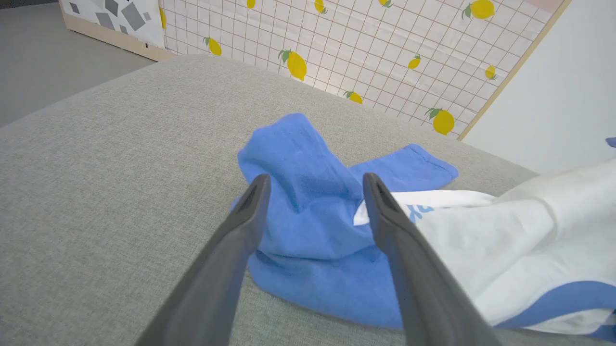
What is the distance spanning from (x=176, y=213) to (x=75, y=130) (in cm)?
14.3

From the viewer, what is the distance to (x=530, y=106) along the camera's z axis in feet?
3.005

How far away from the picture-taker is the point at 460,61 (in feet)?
2.438

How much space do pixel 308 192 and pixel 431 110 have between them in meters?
0.877

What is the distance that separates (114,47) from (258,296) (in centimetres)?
144.0

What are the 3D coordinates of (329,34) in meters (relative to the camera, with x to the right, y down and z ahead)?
(0.075, -0.447, 0.795)

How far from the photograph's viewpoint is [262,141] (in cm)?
13.8

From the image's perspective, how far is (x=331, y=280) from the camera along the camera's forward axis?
5.77 inches

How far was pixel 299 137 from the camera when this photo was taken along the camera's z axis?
141mm

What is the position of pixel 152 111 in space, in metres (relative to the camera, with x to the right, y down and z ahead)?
(-0.169, -0.058, 0.252)

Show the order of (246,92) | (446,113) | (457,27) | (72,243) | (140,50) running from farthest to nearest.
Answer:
1. (140,50)
2. (446,113)
3. (457,27)
4. (246,92)
5. (72,243)

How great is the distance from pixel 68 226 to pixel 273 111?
221 mm

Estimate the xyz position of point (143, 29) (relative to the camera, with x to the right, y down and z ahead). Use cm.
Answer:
(-69.6, -57.7, 96.5)

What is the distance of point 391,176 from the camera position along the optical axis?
0.810 feet

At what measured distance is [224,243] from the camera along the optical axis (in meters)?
0.071

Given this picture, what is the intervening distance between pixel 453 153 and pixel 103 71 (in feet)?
4.110

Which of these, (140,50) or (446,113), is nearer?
(446,113)

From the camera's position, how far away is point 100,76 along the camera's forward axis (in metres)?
0.886

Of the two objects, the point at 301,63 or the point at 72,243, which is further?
the point at 301,63

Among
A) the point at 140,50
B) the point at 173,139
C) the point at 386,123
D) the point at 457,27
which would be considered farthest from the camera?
the point at 140,50

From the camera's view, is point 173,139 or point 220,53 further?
point 220,53

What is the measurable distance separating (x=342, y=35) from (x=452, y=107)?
0.467 metres

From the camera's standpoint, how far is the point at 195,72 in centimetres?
34.3
